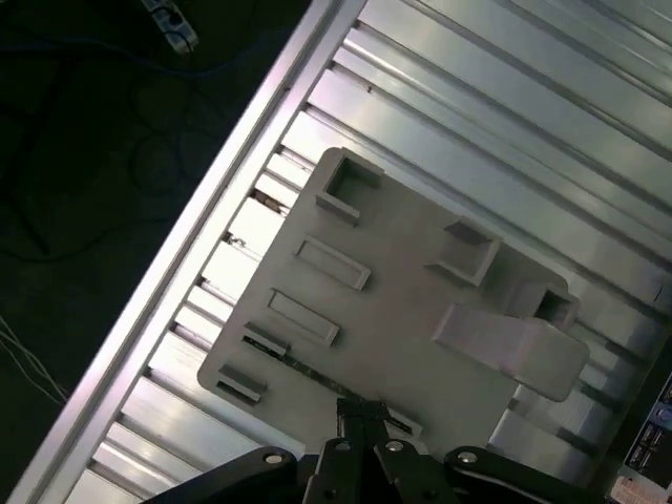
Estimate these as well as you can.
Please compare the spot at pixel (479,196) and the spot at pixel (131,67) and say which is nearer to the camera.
the spot at pixel (479,196)
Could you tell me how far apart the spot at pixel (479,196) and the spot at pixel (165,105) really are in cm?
106.8 cm
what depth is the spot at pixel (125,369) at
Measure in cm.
31.5 cm
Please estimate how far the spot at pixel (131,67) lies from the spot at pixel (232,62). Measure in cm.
27.9 cm
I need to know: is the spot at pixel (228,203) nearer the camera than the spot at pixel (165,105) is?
yes
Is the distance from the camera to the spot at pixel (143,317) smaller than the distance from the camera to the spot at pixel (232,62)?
yes
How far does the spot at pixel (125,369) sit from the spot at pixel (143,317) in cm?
4.1 cm
